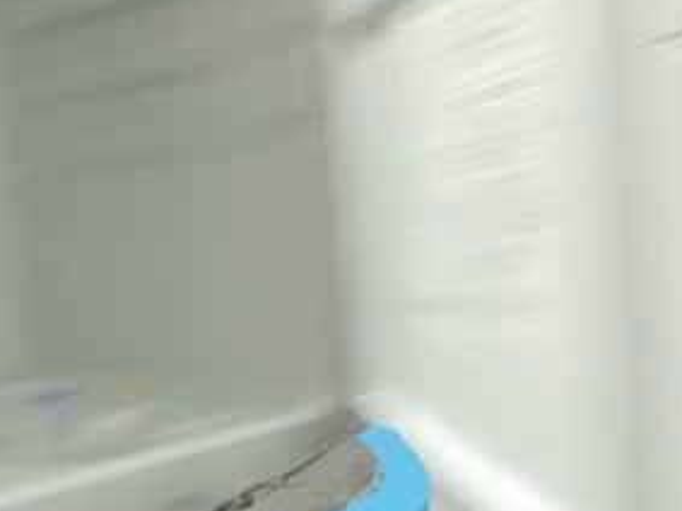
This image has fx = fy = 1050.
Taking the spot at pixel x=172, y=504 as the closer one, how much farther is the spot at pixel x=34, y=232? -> Something like 219 mm.
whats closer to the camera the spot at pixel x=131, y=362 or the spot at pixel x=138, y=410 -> The spot at pixel x=138, y=410, I think.
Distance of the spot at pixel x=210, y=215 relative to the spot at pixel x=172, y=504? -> Close to 172 mm.
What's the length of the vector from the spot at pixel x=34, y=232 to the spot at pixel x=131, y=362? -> It's about 119 mm.
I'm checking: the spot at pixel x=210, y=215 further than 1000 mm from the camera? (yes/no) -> No.
